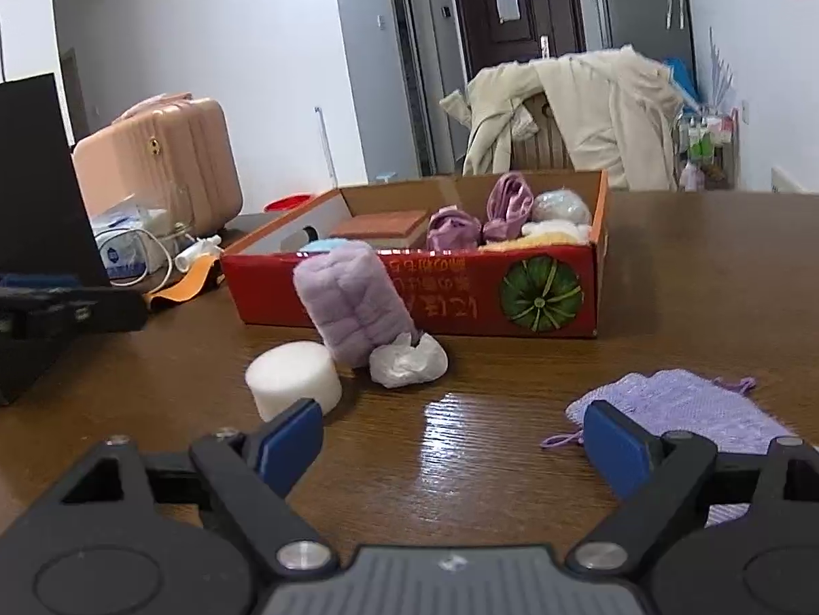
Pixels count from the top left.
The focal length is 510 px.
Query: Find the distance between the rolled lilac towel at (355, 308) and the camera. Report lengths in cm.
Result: 32.3 cm
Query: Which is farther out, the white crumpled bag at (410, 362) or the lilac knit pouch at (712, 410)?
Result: the white crumpled bag
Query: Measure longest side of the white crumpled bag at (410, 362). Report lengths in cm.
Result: 5.2 cm
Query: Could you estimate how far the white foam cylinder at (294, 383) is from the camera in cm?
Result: 30.6 cm
